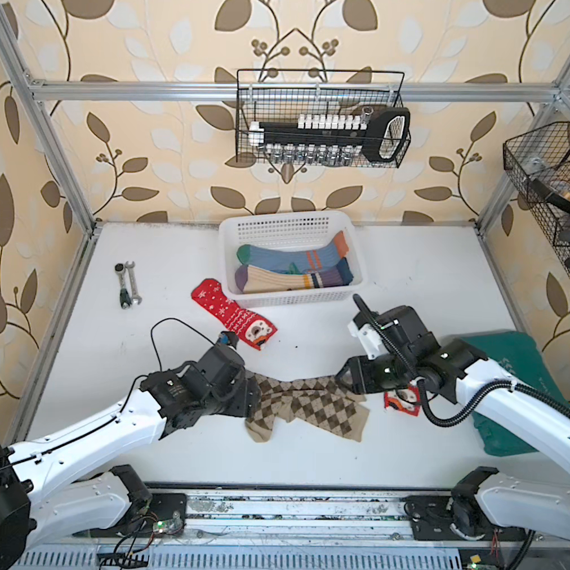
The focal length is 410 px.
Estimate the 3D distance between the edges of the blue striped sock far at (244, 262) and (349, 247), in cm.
28.1
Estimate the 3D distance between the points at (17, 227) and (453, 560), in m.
1.073
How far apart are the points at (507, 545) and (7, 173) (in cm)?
120.0
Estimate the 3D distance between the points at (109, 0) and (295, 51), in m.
0.384
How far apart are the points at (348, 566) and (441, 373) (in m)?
0.398
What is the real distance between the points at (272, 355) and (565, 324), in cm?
67.3
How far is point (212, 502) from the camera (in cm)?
77.2
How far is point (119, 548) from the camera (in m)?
0.690
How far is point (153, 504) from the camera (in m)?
0.755
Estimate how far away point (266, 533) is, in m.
0.739
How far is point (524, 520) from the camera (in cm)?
56.9
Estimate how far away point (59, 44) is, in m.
0.880
